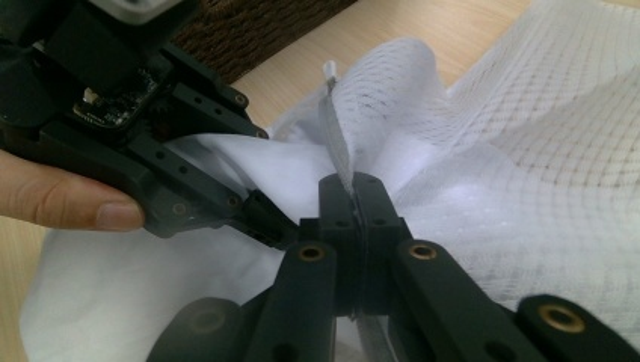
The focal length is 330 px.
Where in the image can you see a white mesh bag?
(529,151)

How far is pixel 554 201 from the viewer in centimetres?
21.2

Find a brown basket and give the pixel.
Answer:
(249, 29)

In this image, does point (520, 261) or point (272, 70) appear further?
point (272, 70)

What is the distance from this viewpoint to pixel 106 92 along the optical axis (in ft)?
0.345

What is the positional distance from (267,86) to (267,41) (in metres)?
0.046

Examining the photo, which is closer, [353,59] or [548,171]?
[548,171]

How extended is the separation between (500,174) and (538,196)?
27 mm

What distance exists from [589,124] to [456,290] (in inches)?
9.37

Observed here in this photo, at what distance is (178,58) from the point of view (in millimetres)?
148

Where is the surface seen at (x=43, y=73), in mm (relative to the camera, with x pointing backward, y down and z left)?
(-107, -35, 91)

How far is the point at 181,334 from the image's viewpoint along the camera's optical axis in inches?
2.01

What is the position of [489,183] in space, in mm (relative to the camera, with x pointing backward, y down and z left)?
(-213, 2, -111)

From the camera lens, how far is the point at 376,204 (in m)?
0.090

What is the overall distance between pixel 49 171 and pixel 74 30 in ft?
0.158

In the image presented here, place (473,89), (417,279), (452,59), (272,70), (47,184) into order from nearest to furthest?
(417,279) → (47,184) → (473,89) → (452,59) → (272,70)

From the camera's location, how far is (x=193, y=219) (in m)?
0.132

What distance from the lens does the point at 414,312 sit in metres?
0.061

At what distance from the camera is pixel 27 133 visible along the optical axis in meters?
0.101
